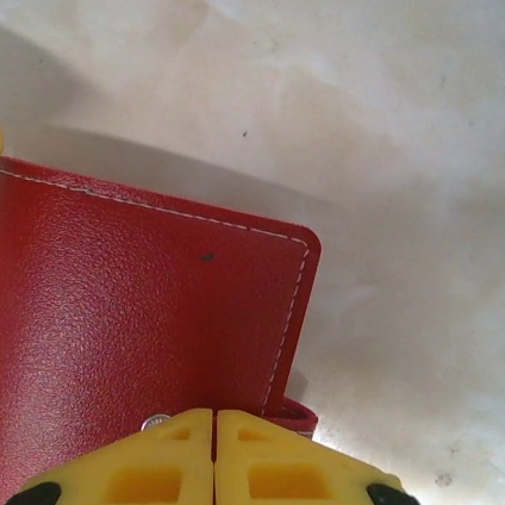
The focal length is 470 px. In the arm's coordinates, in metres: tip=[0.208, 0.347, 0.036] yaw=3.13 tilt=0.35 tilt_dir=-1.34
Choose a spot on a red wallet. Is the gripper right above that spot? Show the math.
Red wallet: at (130, 304)
Spot straight below the gripper: (220, 411)
Gap right in the picture ≈ -0.019 m
Gap up in the picture ≈ 0.025 m
Picture right, in the arm's axes = (cos(yaw), sin(yaw)) = (cos(3.13), sin(3.13)) = (-1.000, 0.012)
Picture up, in the arm's axes = (-sin(yaw), cos(yaw)) = (-0.012, -1.000)
Move = gap right × picture right + gap up × picture up = -0.019 × (-1.000, 0.012) + 0.025 × (-0.012, -1.000) = (0.019, -0.025) m
Goal = tip + move = (0.208, 0.347) + (0.019, -0.025) = (0.227, 0.322) m
Length of the move = √(0.019² + (-0.025)²) = 0.031 m
Lined up (within 0.02 m)? 0.031 ≥ 0.02, so no
